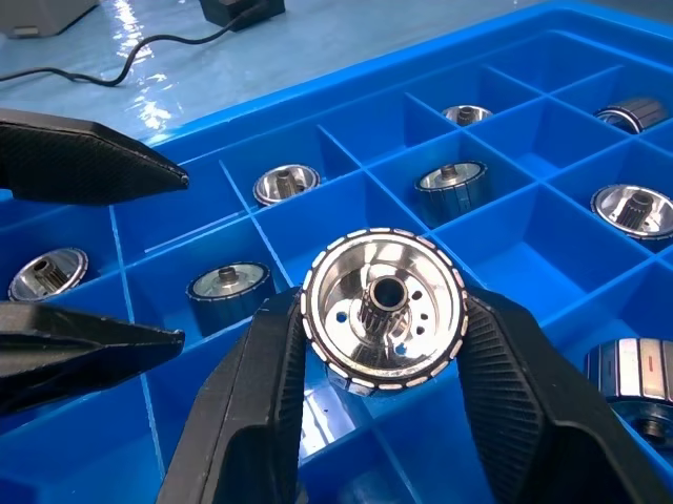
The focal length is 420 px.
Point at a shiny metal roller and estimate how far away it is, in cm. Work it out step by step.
Pixel: (382, 299)
Endpoints: (358, 231), (410, 387)
Size in pixels = sqrt((410 - 358)^2 + (387 - 231)^2) = 164 px
Actual size ≈ 3.5 cm
Distance = focal length * actual size / size in pixels = 420 * 3.5 / 164 = 9.0 cm
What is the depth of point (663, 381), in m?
0.114
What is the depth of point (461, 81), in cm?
22.4
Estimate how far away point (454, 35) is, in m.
0.215
